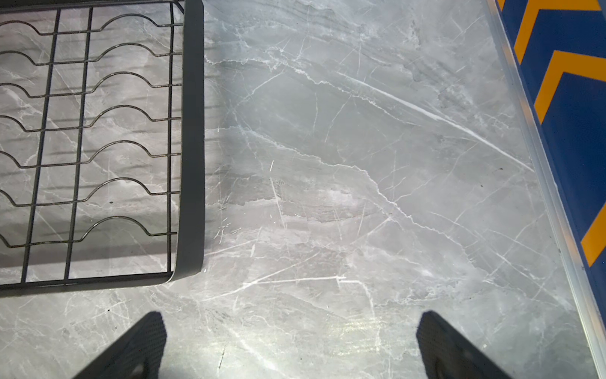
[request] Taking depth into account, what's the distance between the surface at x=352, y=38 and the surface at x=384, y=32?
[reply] About 4.1 centimetres
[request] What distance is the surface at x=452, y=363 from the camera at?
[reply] About 8.2 centimetres
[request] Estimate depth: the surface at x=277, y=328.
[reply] About 24.3 centimetres
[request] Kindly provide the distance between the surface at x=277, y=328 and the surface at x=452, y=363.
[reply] About 19.1 centimetres
